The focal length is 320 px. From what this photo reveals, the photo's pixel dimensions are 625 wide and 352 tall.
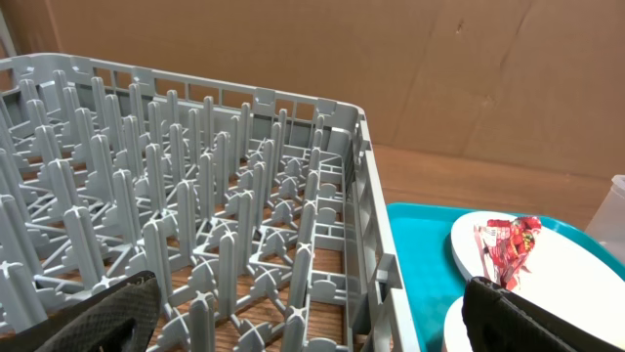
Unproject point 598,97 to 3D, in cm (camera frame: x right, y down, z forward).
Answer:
(52.0, -14.5, 57.3)

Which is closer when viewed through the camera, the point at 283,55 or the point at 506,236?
the point at 506,236

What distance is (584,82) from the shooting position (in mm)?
559

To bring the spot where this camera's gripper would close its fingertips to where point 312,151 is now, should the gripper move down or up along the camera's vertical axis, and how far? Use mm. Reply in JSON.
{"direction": "up", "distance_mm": 68}

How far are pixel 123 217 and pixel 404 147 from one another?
50.5cm

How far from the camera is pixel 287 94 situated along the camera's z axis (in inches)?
18.80

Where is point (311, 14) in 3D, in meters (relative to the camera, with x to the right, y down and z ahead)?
(-0.004, -0.259, 0.503)

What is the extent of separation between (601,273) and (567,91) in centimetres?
36.3

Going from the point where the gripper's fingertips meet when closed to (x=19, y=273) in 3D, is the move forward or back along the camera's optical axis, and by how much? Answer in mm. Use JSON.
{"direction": "forward", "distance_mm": 76}

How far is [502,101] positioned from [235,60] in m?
0.49

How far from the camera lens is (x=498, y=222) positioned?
0.41 m

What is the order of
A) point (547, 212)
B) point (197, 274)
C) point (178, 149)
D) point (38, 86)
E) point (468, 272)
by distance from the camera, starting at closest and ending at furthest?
point (197, 274) < point (468, 272) < point (178, 149) < point (38, 86) < point (547, 212)

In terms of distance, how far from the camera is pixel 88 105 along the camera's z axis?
19.55 inches

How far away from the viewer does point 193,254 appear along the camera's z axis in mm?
292

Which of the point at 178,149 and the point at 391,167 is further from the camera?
the point at 391,167

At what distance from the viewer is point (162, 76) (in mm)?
476

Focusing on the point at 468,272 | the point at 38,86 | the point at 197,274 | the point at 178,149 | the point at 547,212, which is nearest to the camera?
the point at 197,274

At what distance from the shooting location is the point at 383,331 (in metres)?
0.20

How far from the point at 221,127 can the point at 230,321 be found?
12.44 inches

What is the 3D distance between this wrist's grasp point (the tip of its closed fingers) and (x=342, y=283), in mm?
214

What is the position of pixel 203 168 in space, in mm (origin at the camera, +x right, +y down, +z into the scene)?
(-105, -8, 302)

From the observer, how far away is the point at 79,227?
0.21 m

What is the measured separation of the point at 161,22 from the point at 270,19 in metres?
0.18

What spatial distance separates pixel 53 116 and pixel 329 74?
435mm

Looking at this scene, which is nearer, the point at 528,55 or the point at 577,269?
the point at 577,269

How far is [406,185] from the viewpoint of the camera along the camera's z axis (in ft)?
1.66

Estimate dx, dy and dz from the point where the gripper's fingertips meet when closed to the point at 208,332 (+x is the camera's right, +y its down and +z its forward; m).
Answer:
(-0.058, 0.054, 0.081)
